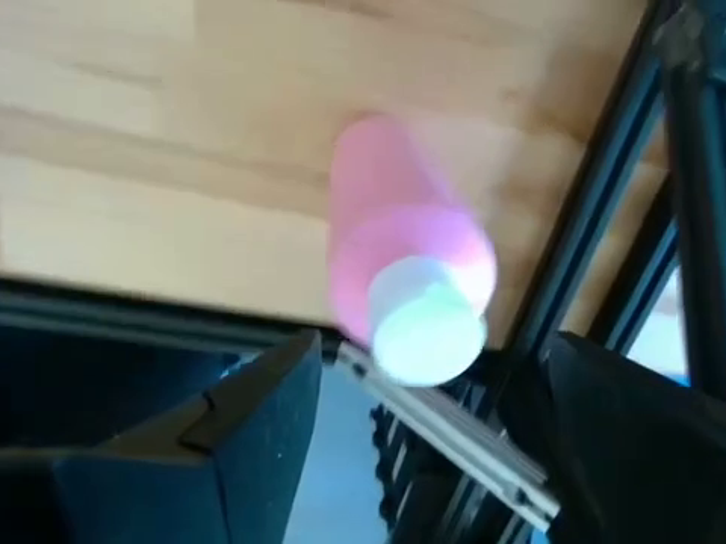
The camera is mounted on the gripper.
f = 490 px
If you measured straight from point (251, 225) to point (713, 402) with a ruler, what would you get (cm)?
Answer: about 23.9 centimeters
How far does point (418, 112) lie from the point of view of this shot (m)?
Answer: about 0.249 meters
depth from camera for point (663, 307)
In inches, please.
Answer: about 12.3 inches
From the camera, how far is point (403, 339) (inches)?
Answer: about 4.7 inches
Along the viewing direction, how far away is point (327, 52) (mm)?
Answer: about 234 millimeters
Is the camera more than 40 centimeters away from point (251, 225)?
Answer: no
